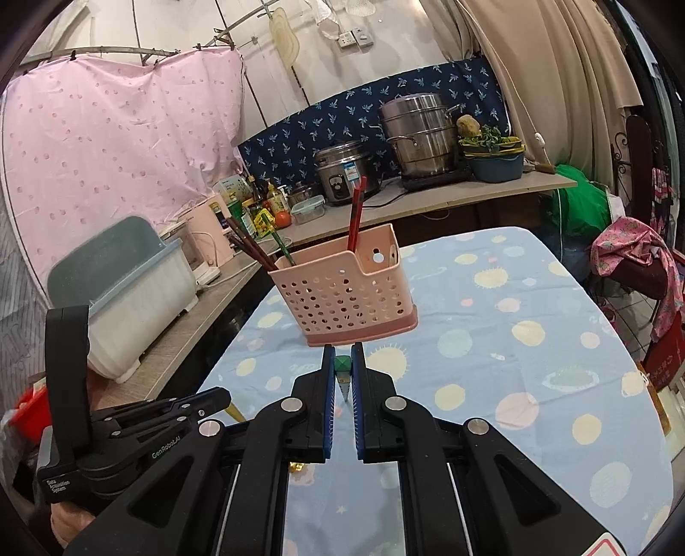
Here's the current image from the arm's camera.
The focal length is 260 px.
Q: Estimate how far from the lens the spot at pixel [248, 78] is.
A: Maybe 114.5 cm.
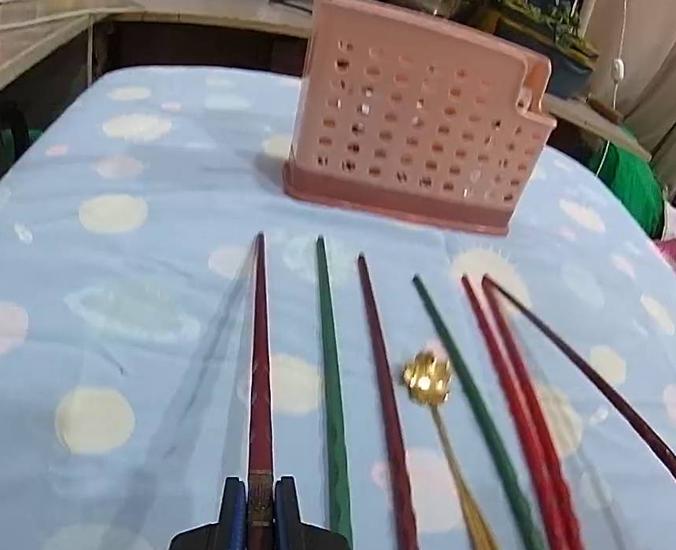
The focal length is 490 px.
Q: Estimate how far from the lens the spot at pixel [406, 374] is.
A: Maybe 23.9 cm.
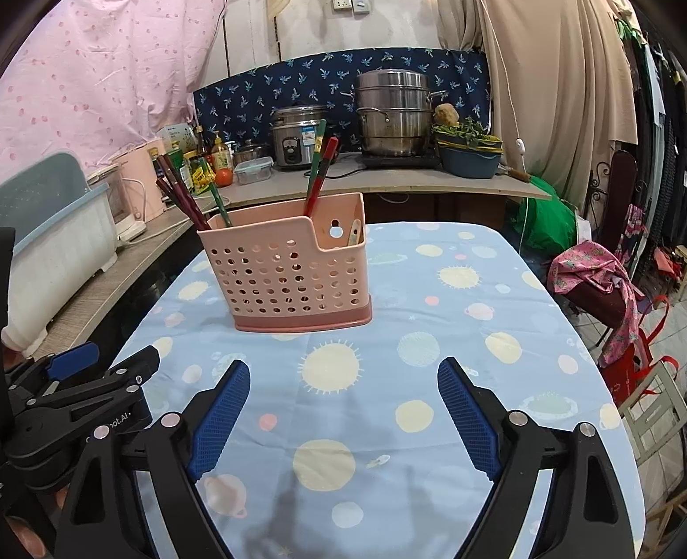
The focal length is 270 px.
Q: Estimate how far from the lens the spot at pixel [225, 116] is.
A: Maybe 111.9 cm.
